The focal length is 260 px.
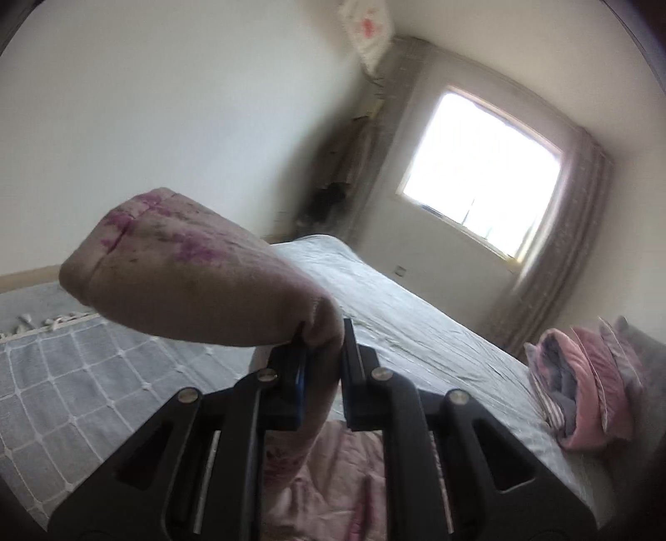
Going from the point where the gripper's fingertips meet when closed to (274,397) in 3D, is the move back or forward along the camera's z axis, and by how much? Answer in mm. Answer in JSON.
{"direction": "back", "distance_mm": 60}

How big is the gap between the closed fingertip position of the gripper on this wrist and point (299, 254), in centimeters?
89.9

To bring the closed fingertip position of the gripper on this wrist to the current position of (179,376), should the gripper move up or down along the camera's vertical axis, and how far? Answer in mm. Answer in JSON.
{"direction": "down", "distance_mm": 140}

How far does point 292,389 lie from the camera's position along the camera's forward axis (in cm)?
7.1

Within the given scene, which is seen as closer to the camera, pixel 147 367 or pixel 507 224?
pixel 147 367

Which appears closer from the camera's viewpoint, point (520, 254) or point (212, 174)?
point (212, 174)

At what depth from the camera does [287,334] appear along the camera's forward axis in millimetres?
89

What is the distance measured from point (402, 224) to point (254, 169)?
137.1cm

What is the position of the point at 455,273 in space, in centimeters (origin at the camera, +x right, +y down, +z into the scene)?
(117.8, 8.0, 207.5)

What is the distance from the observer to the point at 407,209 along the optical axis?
2.199 metres

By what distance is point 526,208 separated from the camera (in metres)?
1.787

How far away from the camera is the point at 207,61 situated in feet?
2.792

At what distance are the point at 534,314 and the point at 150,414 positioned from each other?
254.8cm

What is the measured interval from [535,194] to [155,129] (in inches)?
113.75

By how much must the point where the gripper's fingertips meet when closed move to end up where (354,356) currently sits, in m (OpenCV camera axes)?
(0.011, -0.002, -0.045)

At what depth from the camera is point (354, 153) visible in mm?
1986

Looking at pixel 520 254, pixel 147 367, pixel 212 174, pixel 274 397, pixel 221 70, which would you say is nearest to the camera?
pixel 274 397

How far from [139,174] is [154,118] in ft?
0.899

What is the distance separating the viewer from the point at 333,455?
0.932ft

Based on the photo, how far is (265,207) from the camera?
189.1cm

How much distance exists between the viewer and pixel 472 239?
199.3cm

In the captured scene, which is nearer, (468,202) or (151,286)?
(151,286)

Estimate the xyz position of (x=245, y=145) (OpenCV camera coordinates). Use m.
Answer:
(-0.478, -0.733, 1.401)

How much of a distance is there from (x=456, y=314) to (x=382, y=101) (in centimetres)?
208.9

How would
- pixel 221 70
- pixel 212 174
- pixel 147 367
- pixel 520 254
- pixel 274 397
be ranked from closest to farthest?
pixel 274 397 → pixel 147 367 → pixel 221 70 → pixel 212 174 → pixel 520 254

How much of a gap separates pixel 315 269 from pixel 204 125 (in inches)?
37.56

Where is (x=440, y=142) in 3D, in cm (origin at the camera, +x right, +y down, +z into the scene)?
(110.8, -115.6, 205.0)
